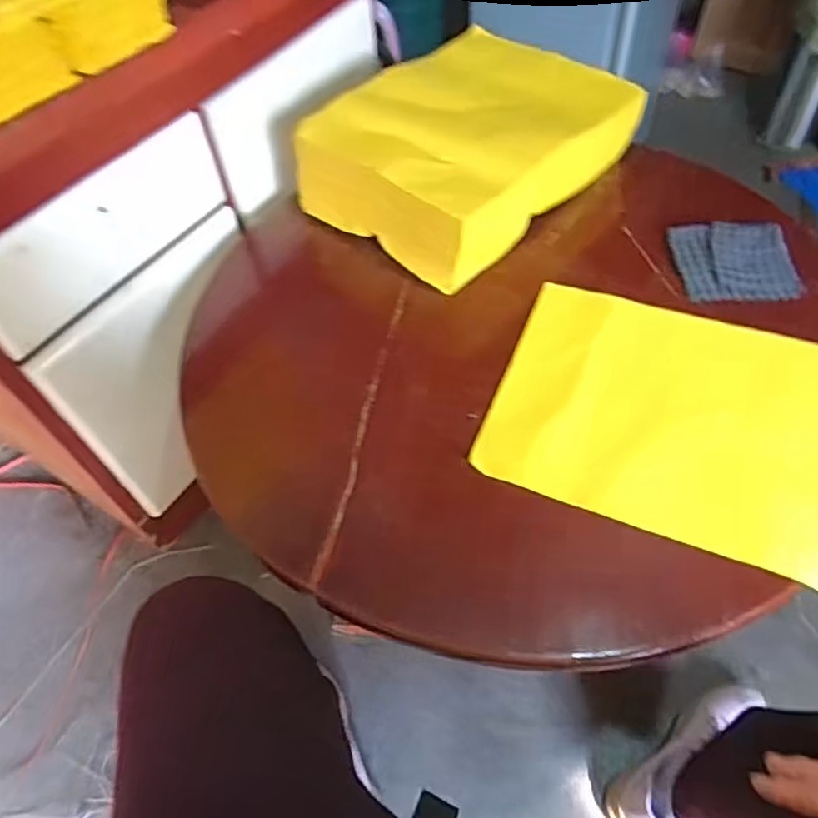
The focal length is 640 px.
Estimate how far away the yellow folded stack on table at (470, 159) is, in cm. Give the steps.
Endpoints: (300, 205), (646, 93)
Physical size ≈ 46.2 cm
Apparent size = √((646 − 300)² + (205 − 93)²) = 364 px
Distance = focal length × physical size / apparent size = 640 × 46.2 / 364 = 81.2 cm
